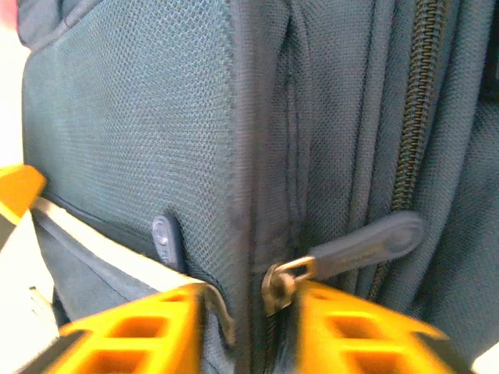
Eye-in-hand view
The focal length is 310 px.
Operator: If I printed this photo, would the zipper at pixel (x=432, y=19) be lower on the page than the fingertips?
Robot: No
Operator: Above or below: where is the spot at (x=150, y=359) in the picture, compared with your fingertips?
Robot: Below
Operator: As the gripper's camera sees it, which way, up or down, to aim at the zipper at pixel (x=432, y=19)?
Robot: Up
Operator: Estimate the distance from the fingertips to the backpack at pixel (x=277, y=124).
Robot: 5.4 centimetres
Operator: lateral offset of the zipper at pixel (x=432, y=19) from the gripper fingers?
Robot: Right 5.0 centimetres
